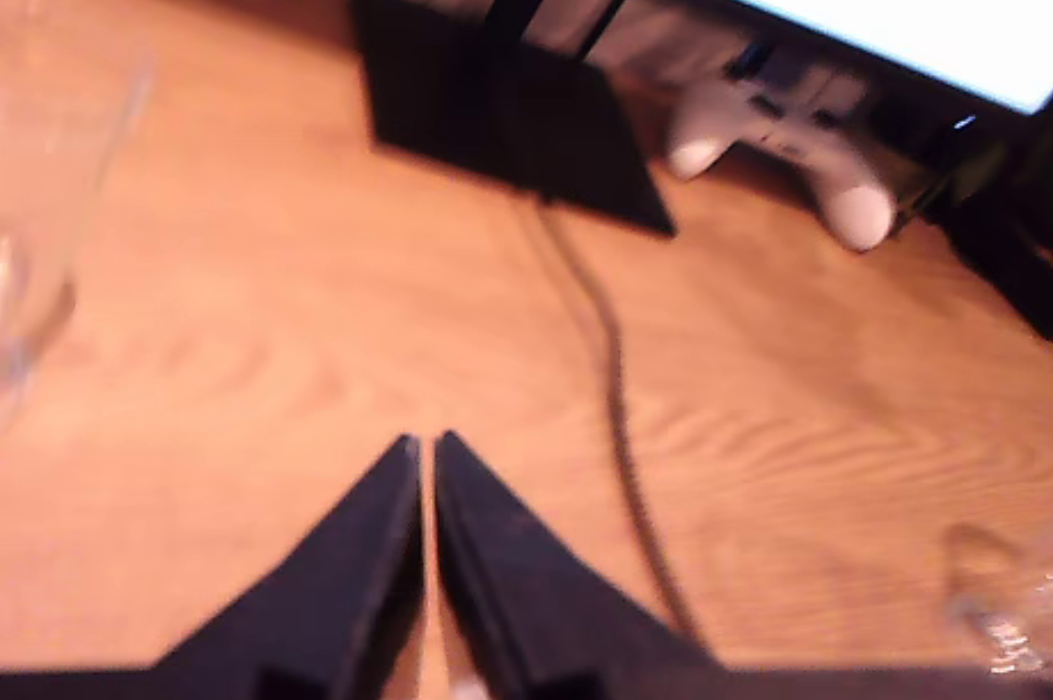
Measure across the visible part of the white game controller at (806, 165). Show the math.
Actual span ≈ 15.3 cm
Endpoints: (676, 111), (894, 202)
Span in pixels = sqrt((894 - 676)^2 + (202 - 111)^2) = 236 px
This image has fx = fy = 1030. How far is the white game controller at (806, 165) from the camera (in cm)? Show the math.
Distance = focal length * actual span / span in pixels = 1030 * 15.3 / 236 = 66.8 cm
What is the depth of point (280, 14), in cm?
58.0
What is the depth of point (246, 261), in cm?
40.5
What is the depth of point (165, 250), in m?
0.390
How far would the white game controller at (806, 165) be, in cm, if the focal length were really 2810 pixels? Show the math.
Distance = focal length * actual span / span in pixels = 2810 * 15.3 / 236 = 182.2 cm
